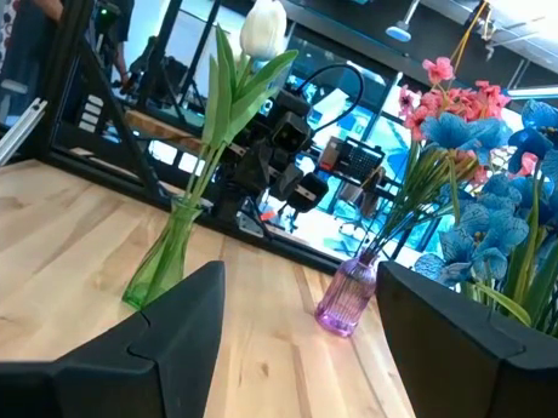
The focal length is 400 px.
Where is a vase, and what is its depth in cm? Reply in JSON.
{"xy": [158, 274], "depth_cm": 43.5}
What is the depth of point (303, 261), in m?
0.793
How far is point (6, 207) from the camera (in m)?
0.513
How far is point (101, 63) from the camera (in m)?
0.723
